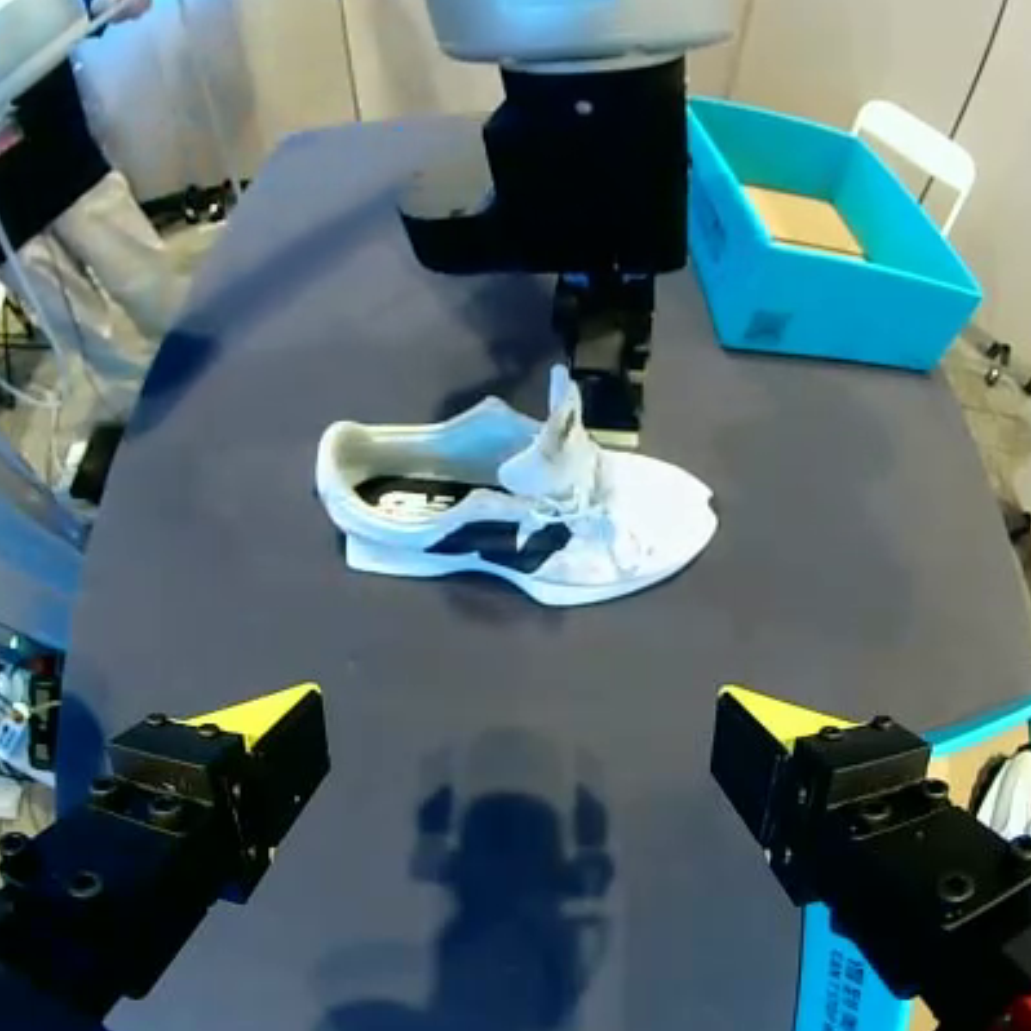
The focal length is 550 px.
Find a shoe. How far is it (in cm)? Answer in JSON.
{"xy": [499, 494], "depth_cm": 33.3}
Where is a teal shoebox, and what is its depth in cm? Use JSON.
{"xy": [890, 308], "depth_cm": 44.7}
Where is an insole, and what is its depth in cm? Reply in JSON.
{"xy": [401, 497], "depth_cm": 40.2}
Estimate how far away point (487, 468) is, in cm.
40.2
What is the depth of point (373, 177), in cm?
68.4
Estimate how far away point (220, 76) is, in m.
1.39
